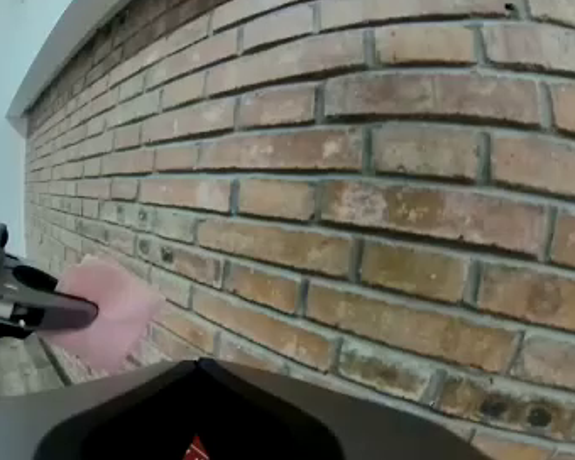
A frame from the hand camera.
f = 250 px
How much distance separates the camera from point column 361, row 281? Answer: 293 mm
As seen in the photo, which lies farther from the camera: point column 205, row 312 or the pink cloth at pixel column 107, row 310? Answer: Point column 205, row 312
Point column 34, row 208 is how far from the camera? Answer: 889 mm
At what distance from the camera does point column 17, row 374 appear? Answer: 711 mm
Need the farther of point column 421, row 334 and point column 98, row 354 from the camera. Answer: Point column 421, row 334
